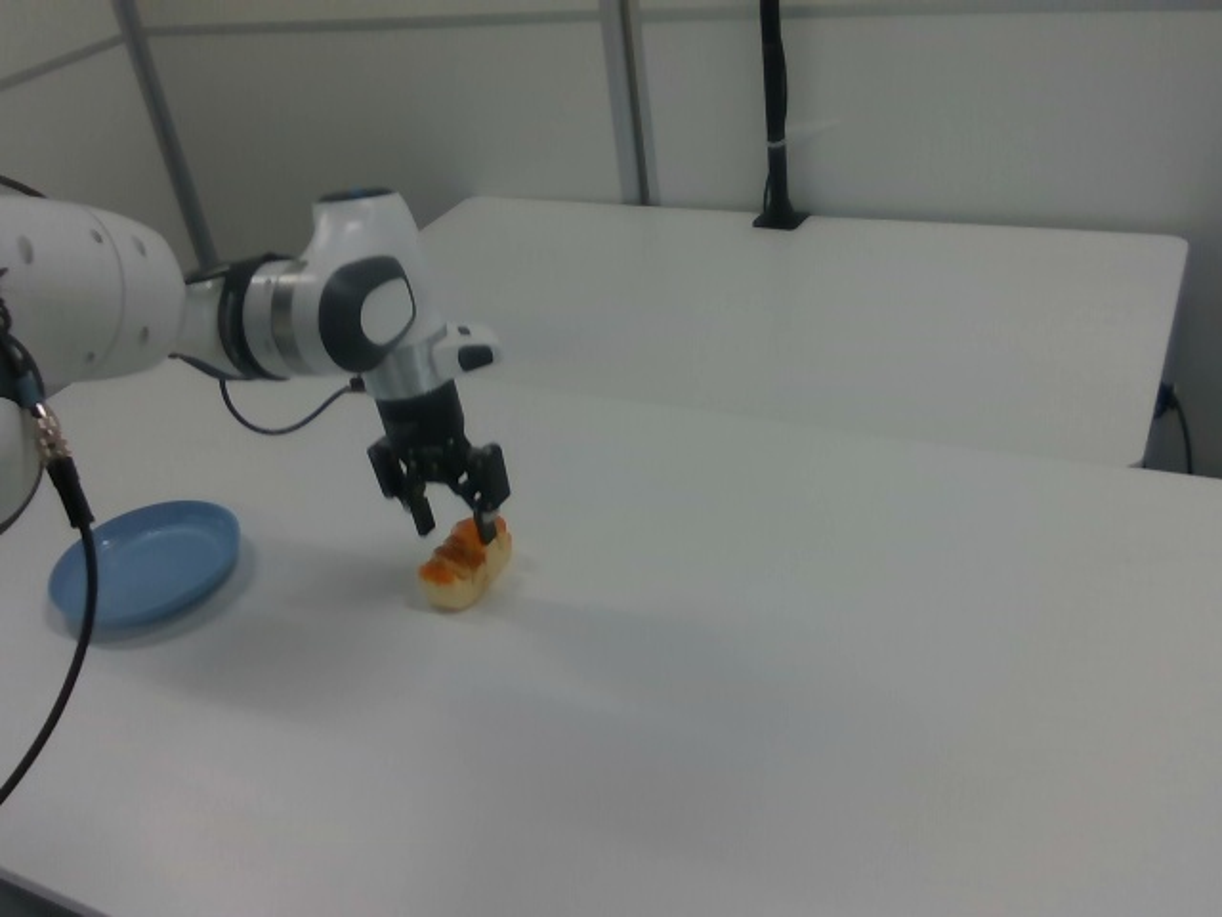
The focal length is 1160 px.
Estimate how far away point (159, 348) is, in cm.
73.2
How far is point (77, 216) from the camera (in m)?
0.684
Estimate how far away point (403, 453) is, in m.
1.108
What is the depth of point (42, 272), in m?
0.643
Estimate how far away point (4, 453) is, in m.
0.567
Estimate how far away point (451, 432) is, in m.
1.068
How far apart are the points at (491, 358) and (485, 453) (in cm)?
8.8
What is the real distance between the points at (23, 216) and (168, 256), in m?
0.097
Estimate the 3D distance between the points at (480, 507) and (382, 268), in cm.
26.0
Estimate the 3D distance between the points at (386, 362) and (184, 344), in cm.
17.3
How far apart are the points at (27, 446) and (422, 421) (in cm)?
48.5
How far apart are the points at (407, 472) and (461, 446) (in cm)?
6.6
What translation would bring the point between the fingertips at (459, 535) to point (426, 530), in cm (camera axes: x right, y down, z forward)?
-3.4, -0.5, 1.1
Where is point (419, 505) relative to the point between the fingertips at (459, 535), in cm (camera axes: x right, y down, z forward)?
-3.9, -3.0, -0.2
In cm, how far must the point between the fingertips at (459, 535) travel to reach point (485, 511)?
6.2
